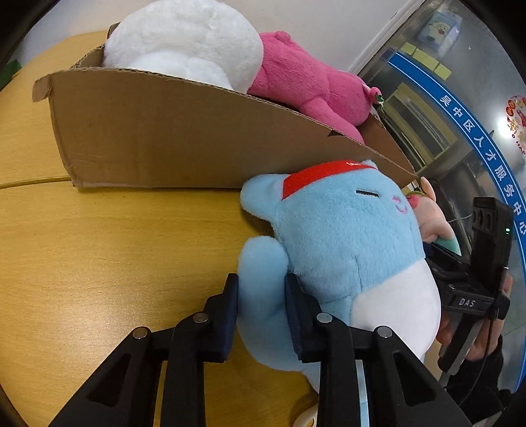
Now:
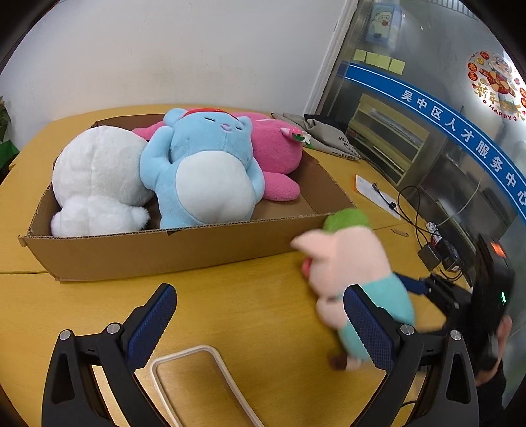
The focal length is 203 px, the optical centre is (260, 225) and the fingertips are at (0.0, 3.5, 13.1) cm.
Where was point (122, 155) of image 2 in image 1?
[249, 32]
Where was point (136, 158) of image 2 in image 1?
[260, 46]
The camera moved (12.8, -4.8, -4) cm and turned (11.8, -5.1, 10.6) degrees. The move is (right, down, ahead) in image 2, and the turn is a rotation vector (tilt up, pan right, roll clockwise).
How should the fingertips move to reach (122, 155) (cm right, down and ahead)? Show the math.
Match in image 1: (249, 32)
Lens distortion: too large to triangulate
Estimated depth ≈ 17.5 cm
Right of the camera ≈ -15.2 cm
Down from the camera ≈ -7.8 cm
Offset = (right, down, depth) - fingertips = (-15.2, -7.8, 17.5) - (0.0, 3.5, 13.1) = (-15.2, -11.3, 4.4) cm
Is that point where the fingertips would close? no
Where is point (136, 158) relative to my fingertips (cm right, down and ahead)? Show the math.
Match in image 1: (260, 46)
Lens distortion: too large to triangulate
Estimated depth ≈ 19.0 cm
Right of the camera ≈ -14.1 cm
Down from the camera ≈ -7.6 cm
Offset = (right, down, depth) - fingertips = (-14.1, -7.6, 19.0) - (0.0, 3.5, 13.1) = (-14.1, -11.1, 5.9) cm
Is that point where the fingertips would close? no
